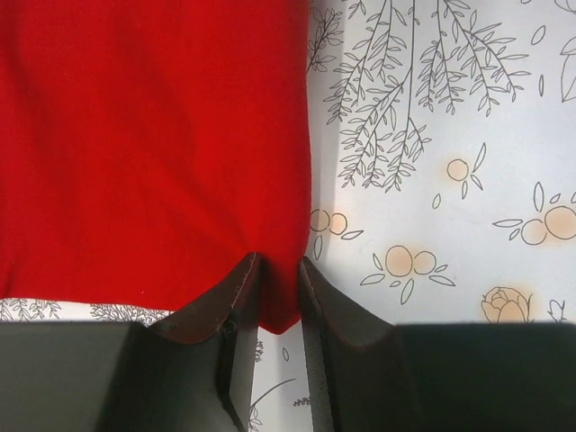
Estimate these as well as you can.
Could you estimate how far the point at <227, 50> is from the camera? Give it in centimeters. roughly 14.9 cm
The point at <204, 181> — depth? Give it in centimeters. roughly 15.4 cm
How far does the camera sit from the point at <274, 92>? Give it in centimeters. roughly 14.4 cm
Depth to the point at <216, 32>, please. Give it in centimeters. roughly 15.0 cm
depth from camera for the point at <465, 49>
Give it in centimeters. roughly 13.7 cm
